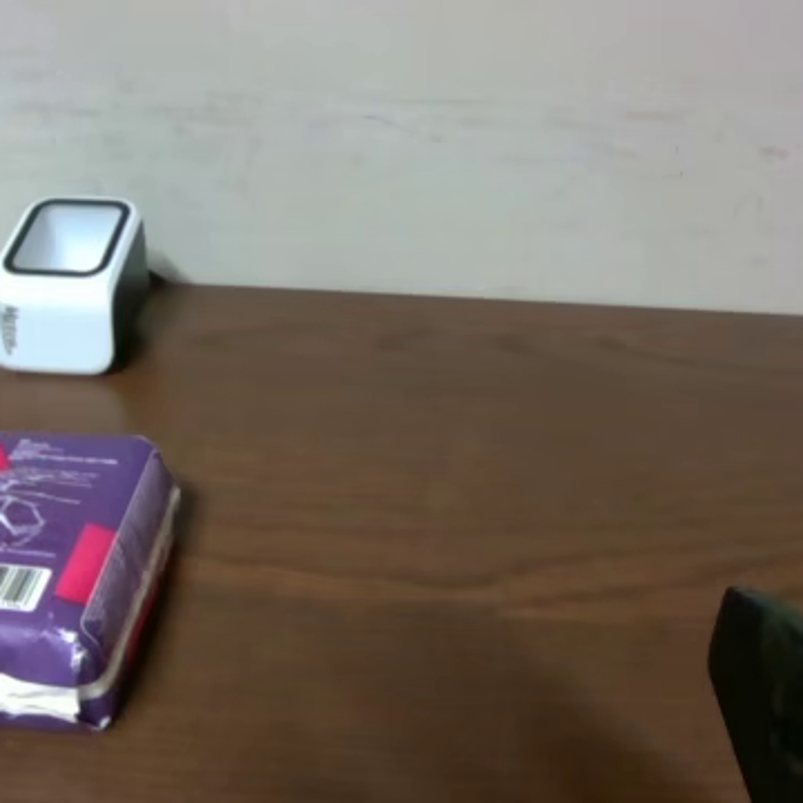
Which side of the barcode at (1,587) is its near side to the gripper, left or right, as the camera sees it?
Right.
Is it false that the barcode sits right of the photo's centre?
Yes.
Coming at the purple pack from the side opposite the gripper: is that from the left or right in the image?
Left.
